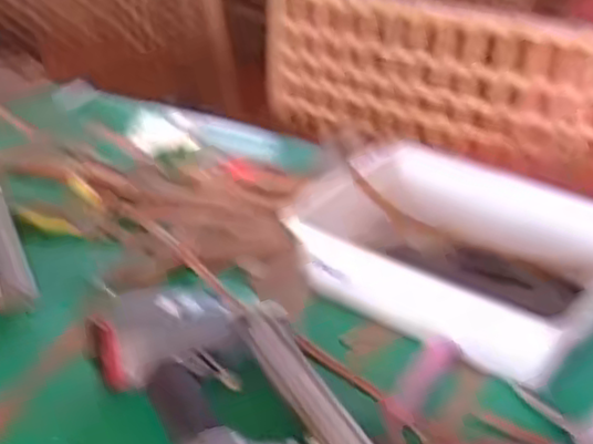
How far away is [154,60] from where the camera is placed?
6.117ft

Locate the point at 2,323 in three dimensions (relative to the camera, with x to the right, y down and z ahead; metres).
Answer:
(-0.256, 0.088, 0.663)

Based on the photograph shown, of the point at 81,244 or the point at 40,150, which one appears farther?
the point at 40,150

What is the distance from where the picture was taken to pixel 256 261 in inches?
30.17

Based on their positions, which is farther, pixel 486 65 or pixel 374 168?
pixel 486 65

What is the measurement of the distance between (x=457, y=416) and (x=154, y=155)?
50.8cm

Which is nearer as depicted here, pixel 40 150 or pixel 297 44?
pixel 40 150

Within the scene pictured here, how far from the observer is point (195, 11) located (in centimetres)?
188.9

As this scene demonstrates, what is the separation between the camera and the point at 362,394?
62.4 cm

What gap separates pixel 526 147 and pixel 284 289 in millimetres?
401

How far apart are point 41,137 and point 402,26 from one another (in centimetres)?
47.3

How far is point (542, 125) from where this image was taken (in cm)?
96.3

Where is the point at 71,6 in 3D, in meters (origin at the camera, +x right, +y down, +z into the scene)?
(-0.487, -0.466, 1.711)

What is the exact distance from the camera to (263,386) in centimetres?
60.4

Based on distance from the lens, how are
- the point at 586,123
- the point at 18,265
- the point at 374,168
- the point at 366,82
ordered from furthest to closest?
the point at 366,82 → the point at 586,123 → the point at 374,168 → the point at 18,265

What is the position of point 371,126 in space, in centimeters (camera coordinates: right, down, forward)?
(10.0, -12.8, 109.5)

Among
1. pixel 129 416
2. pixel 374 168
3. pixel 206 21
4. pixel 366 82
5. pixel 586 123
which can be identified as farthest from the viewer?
pixel 206 21

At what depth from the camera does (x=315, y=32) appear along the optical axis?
1.087 m

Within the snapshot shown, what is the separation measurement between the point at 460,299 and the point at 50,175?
49.3cm

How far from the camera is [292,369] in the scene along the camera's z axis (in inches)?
23.35

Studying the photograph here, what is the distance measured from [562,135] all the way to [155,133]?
0.482m

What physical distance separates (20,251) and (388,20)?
0.543 meters

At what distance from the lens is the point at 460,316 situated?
640 millimetres
